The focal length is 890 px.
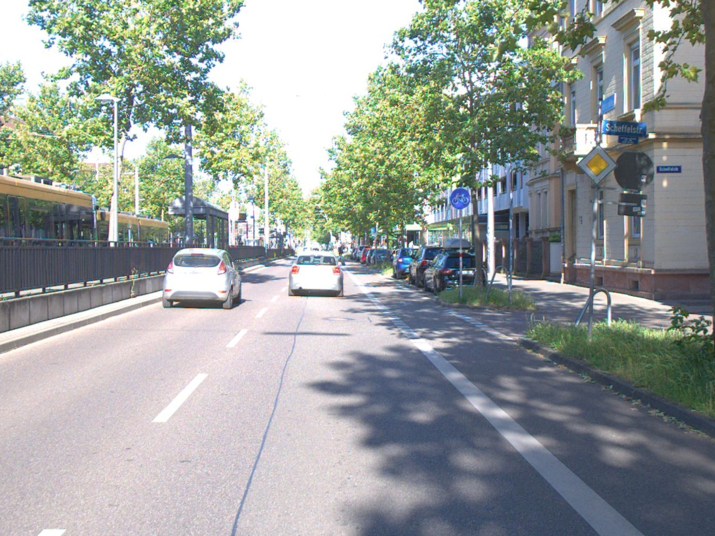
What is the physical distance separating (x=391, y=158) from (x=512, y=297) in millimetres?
18768

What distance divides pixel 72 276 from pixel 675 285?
17147 millimetres

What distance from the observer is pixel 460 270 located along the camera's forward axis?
98.1ft

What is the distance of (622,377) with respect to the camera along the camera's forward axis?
1026 centimetres

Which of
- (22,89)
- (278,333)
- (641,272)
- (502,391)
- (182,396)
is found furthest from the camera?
(22,89)

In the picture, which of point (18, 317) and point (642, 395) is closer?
point (642, 395)

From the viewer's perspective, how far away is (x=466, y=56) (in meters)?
23.8

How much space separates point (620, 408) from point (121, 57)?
2061 centimetres

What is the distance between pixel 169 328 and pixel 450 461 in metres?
10.5

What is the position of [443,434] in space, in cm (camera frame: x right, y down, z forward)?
(73, 134, 754)

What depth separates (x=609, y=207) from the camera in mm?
30474

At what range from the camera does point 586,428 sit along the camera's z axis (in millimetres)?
7846

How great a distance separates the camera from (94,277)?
19.6 metres

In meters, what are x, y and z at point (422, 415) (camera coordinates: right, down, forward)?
(0.61, 1.32, 8.37)

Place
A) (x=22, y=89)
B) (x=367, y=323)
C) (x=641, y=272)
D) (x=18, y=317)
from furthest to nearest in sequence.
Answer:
(x=22, y=89) → (x=641, y=272) → (x=367, y=323) → (x=18, y=317)

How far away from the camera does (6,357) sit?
11.7m

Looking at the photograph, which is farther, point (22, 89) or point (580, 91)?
point (22, 89)

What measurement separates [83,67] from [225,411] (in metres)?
19.6

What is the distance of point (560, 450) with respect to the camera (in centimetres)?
705

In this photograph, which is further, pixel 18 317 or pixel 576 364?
pixel 18 317

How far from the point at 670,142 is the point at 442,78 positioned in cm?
684

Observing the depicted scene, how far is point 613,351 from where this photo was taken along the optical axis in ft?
37.5

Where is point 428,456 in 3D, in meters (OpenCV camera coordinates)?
(0.54, 1.36, 6.73)
